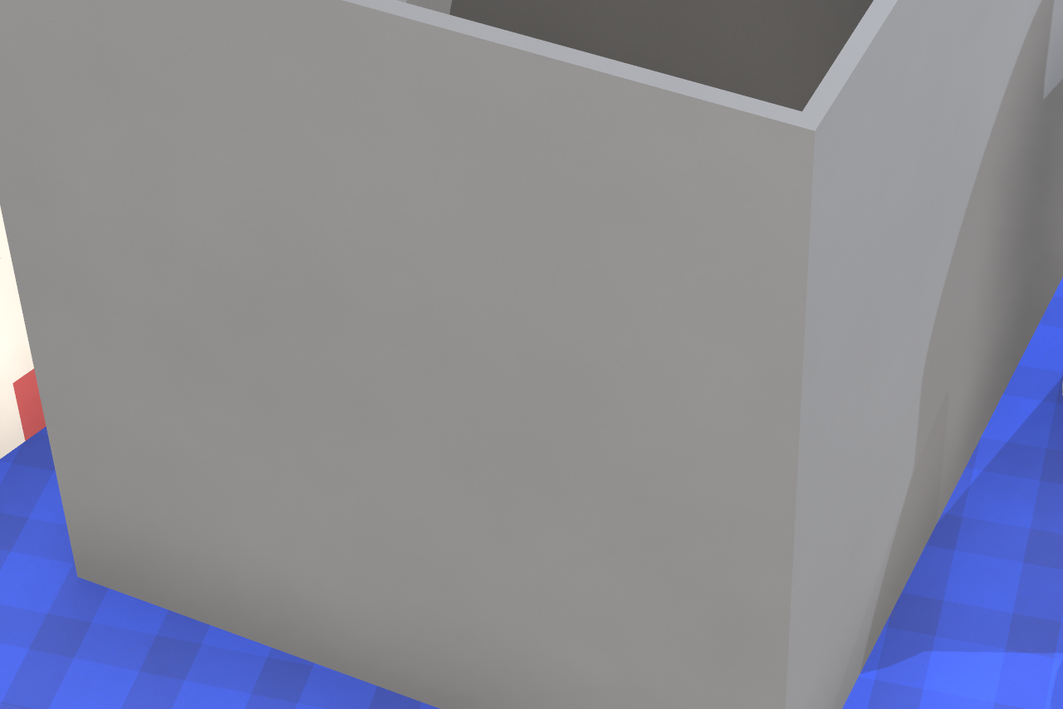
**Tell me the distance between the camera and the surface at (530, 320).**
~617 mm

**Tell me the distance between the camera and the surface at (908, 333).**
~670 mm

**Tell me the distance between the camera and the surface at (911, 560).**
~752 mm

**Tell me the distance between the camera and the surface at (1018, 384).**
~806 mm

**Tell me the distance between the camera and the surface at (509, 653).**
~700 mm

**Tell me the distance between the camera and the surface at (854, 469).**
~659 mm

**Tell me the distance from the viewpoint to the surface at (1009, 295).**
~770 mm

